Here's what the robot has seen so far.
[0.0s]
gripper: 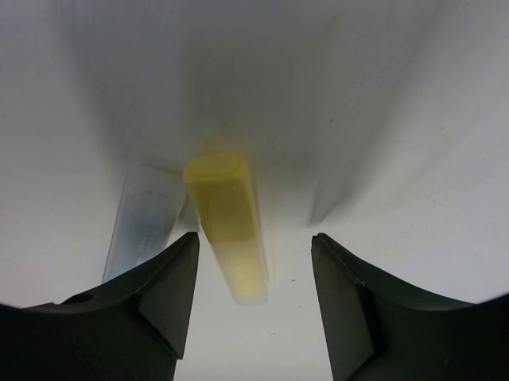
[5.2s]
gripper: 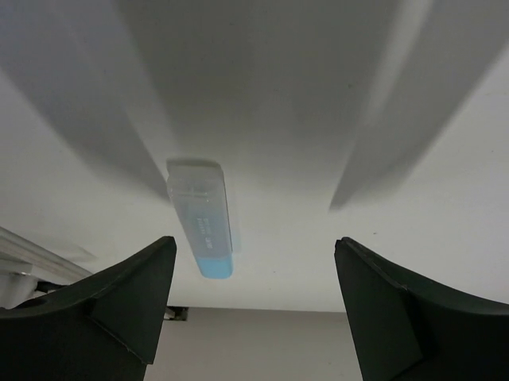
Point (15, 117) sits 4 inches from the camera.
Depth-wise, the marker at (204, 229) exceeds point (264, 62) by 3 inches.
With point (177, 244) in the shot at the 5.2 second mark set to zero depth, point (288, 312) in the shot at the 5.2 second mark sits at 13 inches.
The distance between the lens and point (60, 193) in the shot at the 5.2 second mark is 6 inches.
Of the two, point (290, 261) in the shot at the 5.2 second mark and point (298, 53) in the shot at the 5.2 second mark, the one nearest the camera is point (298, 53) in the shot at the 5.2 second mark.
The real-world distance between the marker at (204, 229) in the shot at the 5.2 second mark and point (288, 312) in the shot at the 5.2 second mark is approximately 17 inches.
